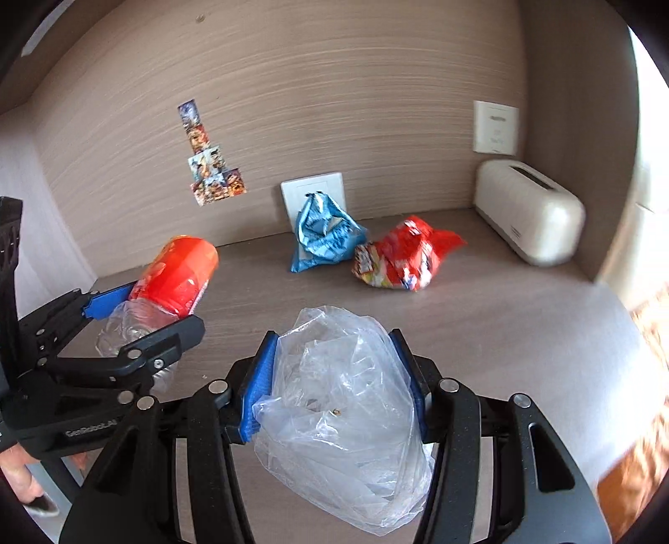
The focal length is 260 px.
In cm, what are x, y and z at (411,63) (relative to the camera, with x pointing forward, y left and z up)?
(23.9, -10.1, 27.6)

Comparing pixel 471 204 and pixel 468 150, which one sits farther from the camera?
pixel 471 204

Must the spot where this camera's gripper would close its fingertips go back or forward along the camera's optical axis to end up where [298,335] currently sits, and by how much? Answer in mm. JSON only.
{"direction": "back", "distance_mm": 22}

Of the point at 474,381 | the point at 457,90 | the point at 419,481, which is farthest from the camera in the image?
the point at 457,90

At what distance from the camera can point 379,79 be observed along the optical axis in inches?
10.06

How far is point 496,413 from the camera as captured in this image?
6.3 centimetres

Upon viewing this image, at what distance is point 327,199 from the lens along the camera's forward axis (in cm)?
28.5

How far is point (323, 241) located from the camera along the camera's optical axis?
0.919 feet

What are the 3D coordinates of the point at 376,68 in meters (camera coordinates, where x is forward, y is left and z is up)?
(0.245, -0.053, 0.262)

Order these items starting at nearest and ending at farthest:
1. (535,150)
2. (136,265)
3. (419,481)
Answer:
(419,481) → (535,150) → (136,265)

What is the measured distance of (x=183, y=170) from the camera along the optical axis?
310 millimetres

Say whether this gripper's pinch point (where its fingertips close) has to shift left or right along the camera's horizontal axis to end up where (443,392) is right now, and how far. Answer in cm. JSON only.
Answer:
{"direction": "right", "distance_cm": 3.3}

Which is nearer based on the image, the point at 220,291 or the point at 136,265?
the point at 220,291

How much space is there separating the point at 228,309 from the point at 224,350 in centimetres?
5.9

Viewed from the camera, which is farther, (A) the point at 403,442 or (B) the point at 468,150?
(B) the point at 468,150

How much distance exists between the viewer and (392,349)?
9.7 centimetres

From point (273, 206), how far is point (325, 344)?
310 millimetres

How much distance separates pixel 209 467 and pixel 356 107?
14.15 inches

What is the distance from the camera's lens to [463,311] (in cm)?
23.5

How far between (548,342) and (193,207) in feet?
1.634

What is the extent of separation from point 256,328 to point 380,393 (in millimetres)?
206

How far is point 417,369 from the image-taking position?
3.26 inches

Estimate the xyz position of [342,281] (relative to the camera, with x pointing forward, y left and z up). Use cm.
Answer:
(29.4, -1.0, -0.8)

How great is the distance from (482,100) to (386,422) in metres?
0.415

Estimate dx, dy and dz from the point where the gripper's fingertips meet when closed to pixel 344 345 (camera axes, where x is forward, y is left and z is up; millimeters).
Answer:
(-31, -3, 9)

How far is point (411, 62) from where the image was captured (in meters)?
0.238

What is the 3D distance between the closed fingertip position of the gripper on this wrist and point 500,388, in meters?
0.155
